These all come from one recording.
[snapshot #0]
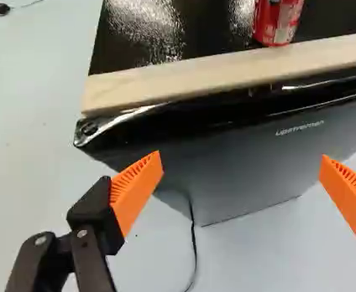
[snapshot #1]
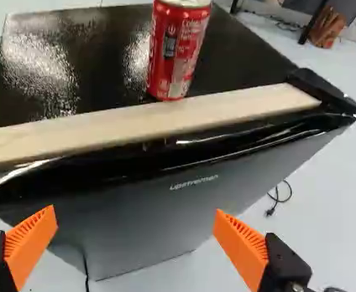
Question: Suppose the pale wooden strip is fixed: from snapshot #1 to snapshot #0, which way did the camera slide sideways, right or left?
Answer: left

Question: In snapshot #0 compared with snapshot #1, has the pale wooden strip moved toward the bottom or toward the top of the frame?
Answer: toward the top

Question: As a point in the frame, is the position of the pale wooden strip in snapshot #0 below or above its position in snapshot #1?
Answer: above

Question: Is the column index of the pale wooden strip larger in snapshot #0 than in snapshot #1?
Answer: yes

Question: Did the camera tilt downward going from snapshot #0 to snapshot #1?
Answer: no

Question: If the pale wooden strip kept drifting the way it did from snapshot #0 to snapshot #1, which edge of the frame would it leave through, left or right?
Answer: left

